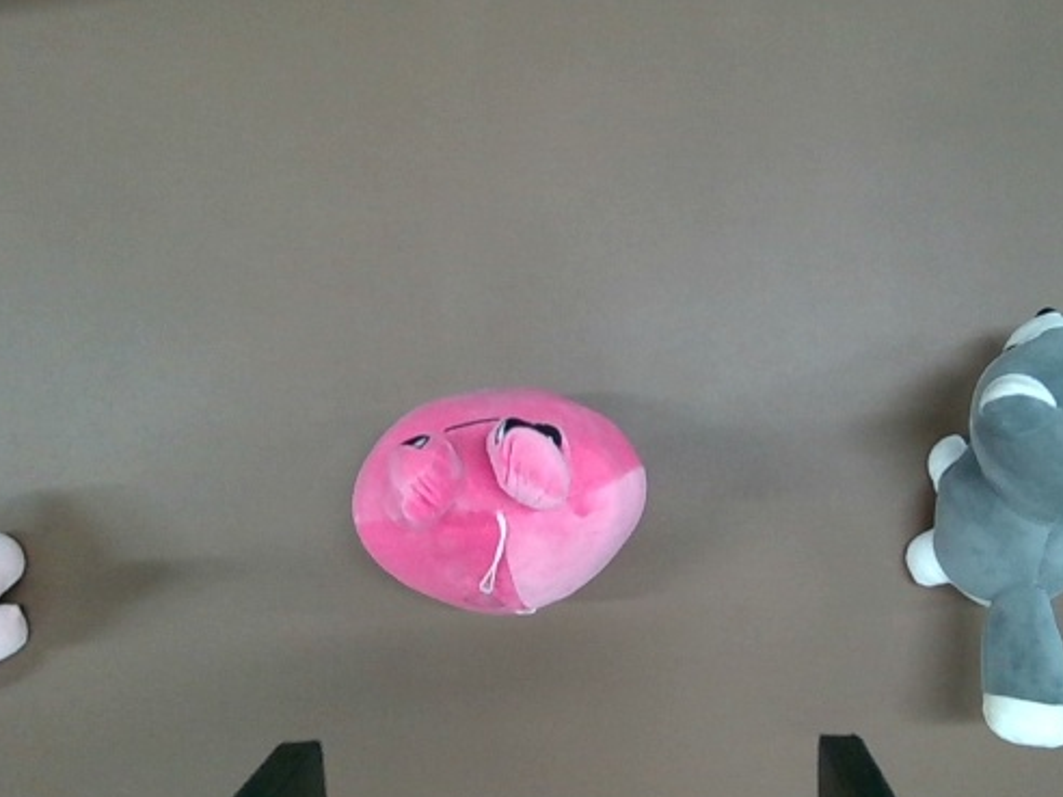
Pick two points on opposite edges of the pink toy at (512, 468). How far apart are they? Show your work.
True size: about 14.7 cm
Edge pixels: (446, 602), (550, 393)
Apparent size = sqrt((550 - 446)^2 + (602 - 393)^2) = 233 px
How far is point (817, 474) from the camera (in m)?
0.624
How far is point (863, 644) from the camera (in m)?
0.628
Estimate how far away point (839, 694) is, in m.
0.629
